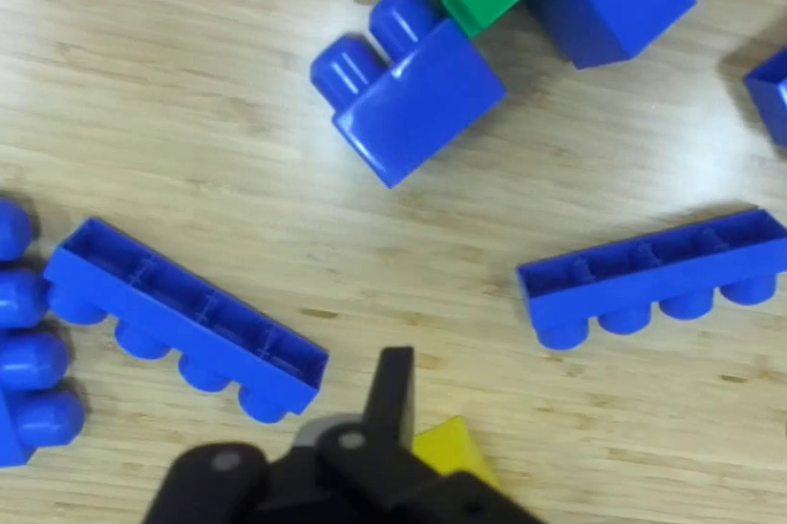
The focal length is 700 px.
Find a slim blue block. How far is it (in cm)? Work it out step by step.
Location: (654, 275)
Edge pixels: (650, 234), (670, 315)
Apparent span = sqrt((670 - 650)^2 + (315 - 234)^2) = 83 px
Real span ≈ 4.1 cm
Distance from the camera = focal length * real span / apparent span = 700 * 4.1 / 83 = 34.6 cm
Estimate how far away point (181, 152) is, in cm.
31.0
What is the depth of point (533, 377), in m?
0.378
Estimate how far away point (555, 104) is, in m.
0.320
